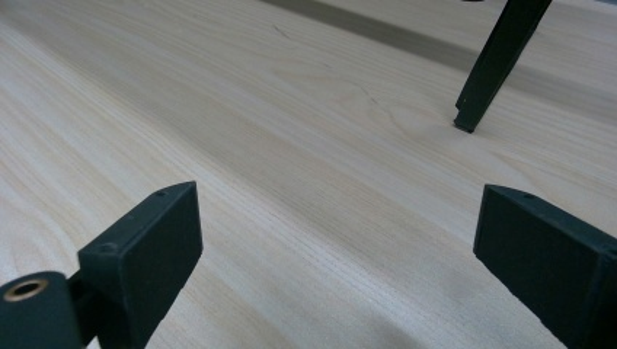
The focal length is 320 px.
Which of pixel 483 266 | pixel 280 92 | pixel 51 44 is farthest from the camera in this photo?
pixel 51 44

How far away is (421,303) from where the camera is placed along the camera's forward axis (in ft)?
0.24

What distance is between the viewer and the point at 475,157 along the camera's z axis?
0.11 m

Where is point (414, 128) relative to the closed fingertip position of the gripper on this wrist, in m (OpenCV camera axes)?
(0.031, -0.023, 0.005)

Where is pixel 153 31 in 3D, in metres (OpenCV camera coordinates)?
(-0.081, -0.075, 0.164)

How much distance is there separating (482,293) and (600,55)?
16.9cm

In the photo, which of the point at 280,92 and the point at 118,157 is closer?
the point at 118,157

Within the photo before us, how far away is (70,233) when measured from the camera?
0.08 metres

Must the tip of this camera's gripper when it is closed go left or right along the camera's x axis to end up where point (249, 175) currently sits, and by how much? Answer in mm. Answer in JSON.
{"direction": "left", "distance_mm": 27}

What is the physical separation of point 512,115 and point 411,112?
0.04 m

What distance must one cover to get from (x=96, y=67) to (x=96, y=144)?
0.178 ft

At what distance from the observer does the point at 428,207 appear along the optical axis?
0.305 ft

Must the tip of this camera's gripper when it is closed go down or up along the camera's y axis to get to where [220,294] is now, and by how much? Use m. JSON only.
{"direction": "down", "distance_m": 0.021}

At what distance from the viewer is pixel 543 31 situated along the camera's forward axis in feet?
0.60

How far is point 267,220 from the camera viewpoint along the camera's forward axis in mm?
88

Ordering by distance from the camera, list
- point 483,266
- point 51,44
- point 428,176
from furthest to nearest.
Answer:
1. point 51,44
2. point 428,176
3. point 483,266

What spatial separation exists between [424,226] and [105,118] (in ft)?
0.38

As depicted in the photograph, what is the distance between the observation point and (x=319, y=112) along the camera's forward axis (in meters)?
0.12

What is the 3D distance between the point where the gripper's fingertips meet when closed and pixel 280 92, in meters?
0.05

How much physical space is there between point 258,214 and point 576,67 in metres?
0.17

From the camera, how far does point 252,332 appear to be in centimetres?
6.8

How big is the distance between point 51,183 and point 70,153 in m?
0.01

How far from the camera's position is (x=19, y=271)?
0.07 meters

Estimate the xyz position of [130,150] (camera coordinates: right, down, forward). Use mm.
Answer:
(-59, -8, 104)

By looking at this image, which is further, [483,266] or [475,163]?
[475,163]

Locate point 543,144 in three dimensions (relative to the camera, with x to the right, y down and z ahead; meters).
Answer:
(0.086, -0.011, 0.114)
